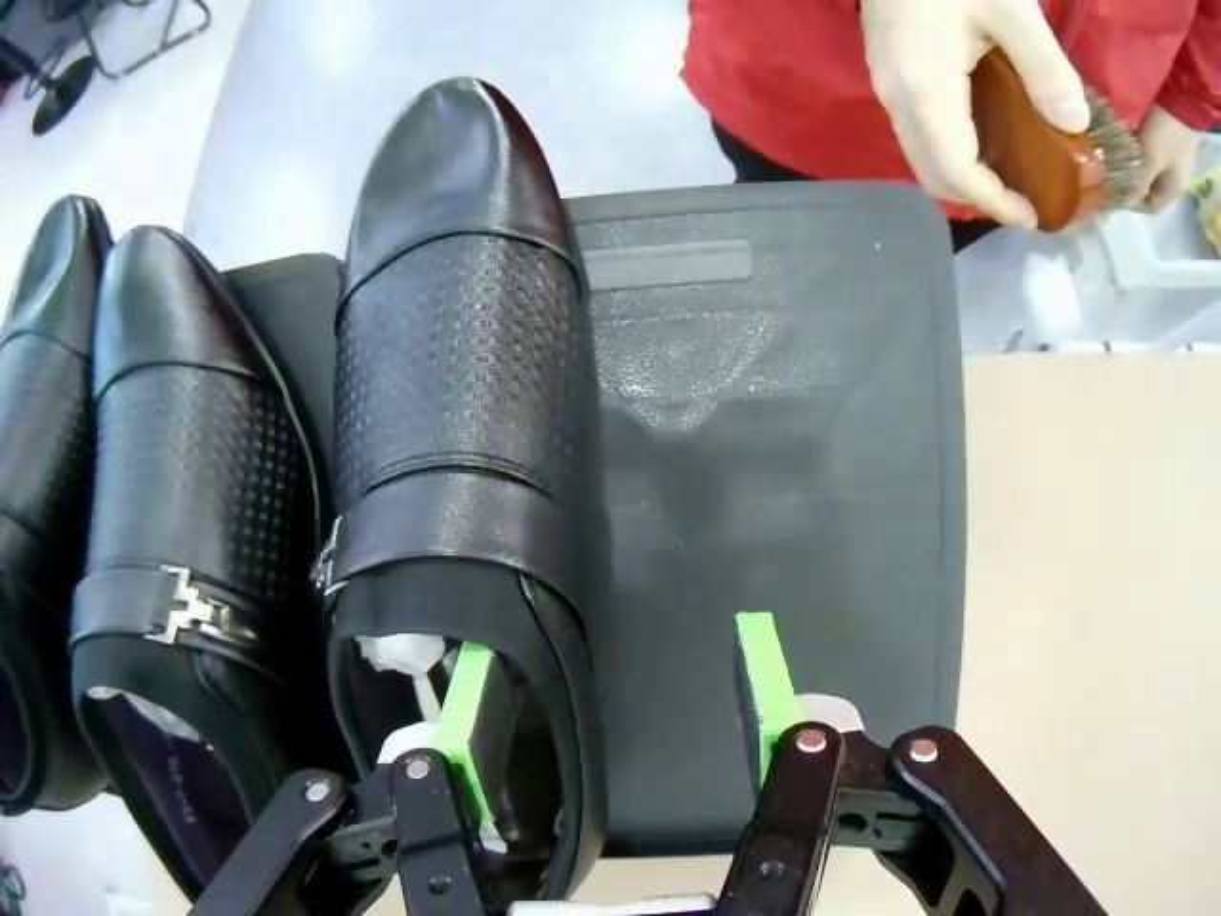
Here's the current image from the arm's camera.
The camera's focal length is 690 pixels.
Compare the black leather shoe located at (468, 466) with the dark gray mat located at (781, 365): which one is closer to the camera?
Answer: black leather shoe
